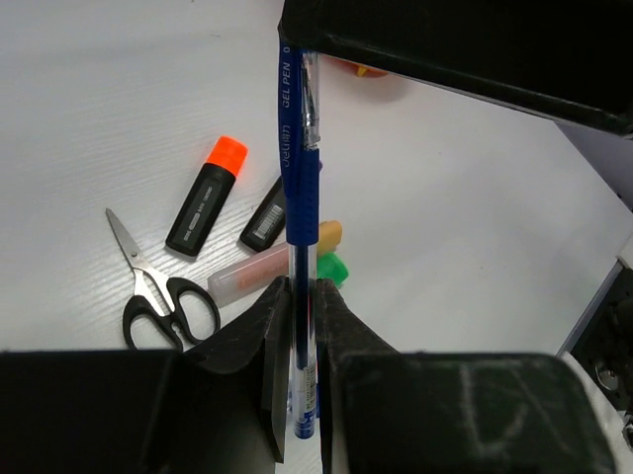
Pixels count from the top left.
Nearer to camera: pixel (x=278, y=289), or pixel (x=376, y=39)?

pixel (x=376, y=39)

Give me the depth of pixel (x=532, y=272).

0.424 meters

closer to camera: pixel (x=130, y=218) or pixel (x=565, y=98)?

pixel (x=565, y=98)

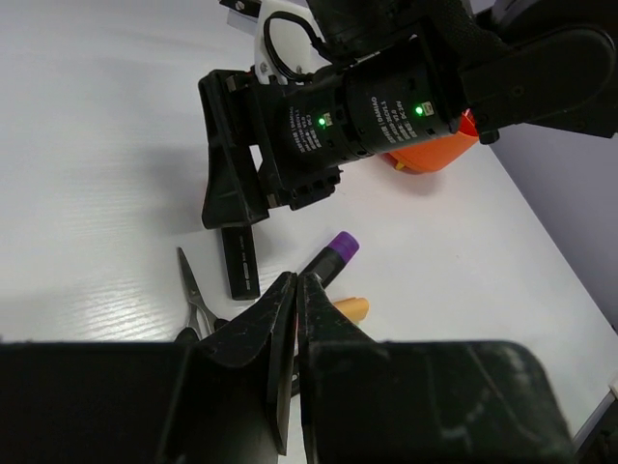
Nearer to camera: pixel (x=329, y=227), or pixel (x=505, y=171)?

pixel (x=329, y=227)

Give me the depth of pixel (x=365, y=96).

0.202 meters

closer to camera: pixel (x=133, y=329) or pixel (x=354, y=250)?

pixel (x=133, y=329)

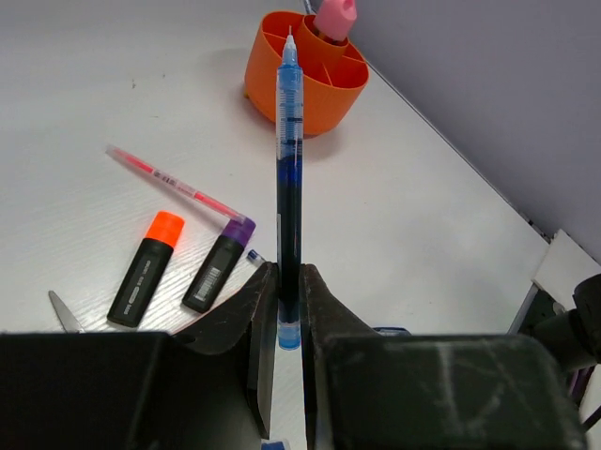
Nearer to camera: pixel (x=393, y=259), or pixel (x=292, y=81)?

pixel (x=292, y=81)

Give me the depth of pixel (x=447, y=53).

0.669 meters

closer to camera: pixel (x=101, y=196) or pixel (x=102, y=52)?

pixel (x=101, y=196)

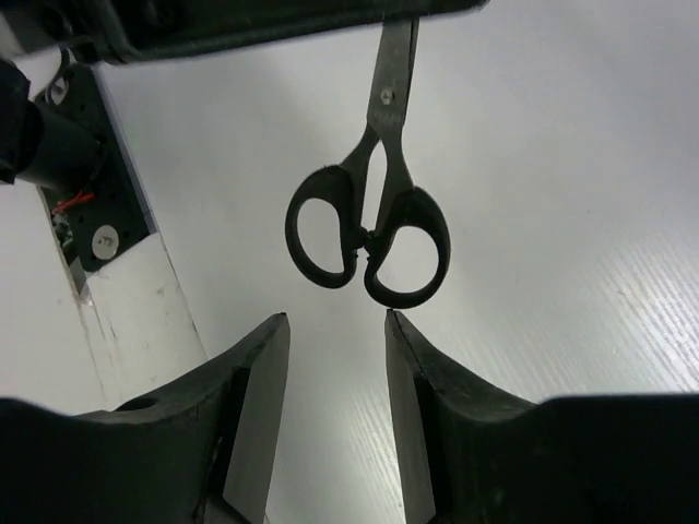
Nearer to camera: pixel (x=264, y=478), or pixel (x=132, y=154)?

pixel (x=264, y=478)

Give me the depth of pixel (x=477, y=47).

0.285 meters

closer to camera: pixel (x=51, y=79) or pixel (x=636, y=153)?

pixel (x=636, y=153)

